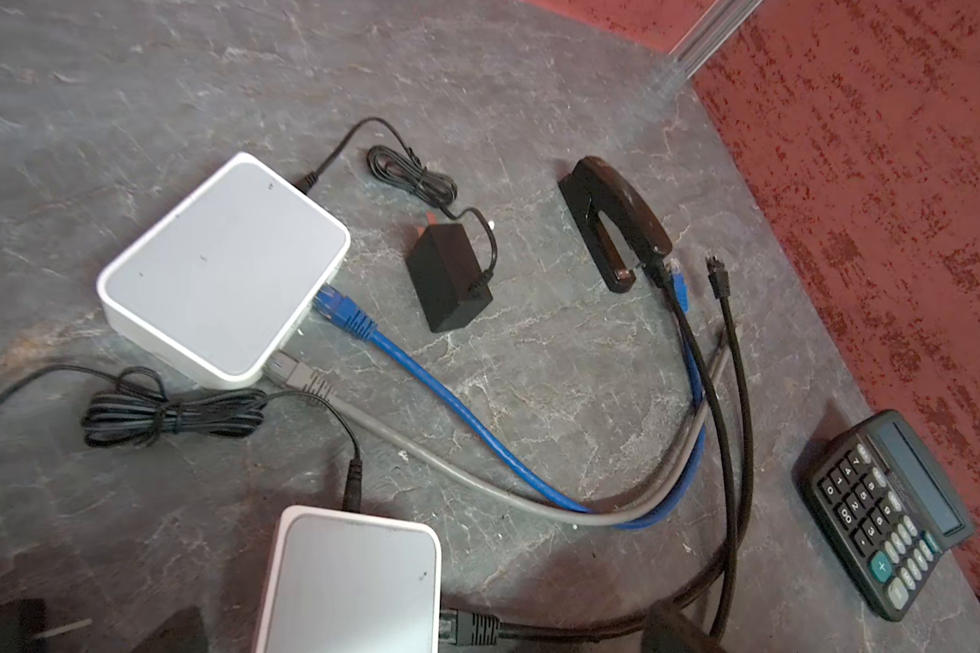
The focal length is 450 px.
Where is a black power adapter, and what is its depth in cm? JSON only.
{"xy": [448, 278], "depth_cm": 24.3}
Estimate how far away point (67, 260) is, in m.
0.195
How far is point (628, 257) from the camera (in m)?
0.367
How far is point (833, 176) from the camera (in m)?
0.548
